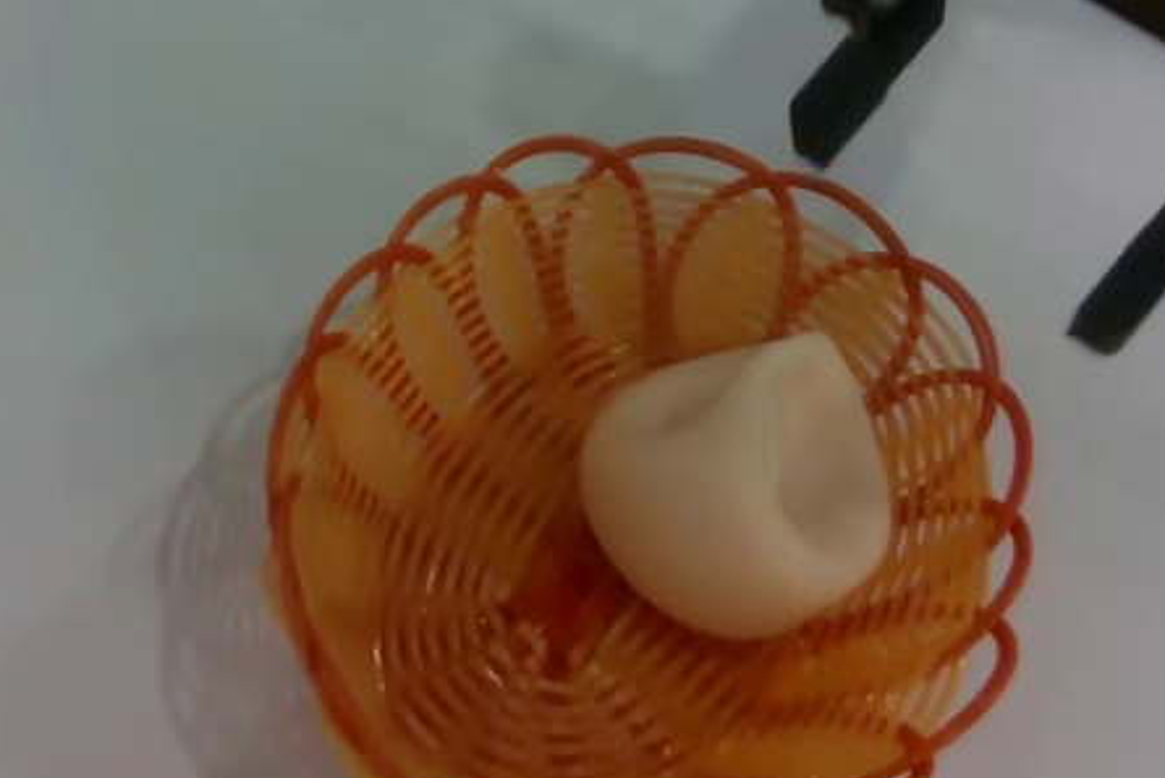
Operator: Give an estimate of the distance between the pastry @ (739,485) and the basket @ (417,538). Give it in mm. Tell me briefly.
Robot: The pastry @ (739,485) and the basket @ (417,538) sit about 64 millimeters from each other.
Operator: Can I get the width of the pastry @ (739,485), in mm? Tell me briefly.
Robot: A grasp on the pastry @ (739,485) requires a jaw opening of about 63 millimeters.
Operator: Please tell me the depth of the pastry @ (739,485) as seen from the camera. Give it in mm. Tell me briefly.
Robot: The depth of the pastry @ (739,485) is 306 millimeters.
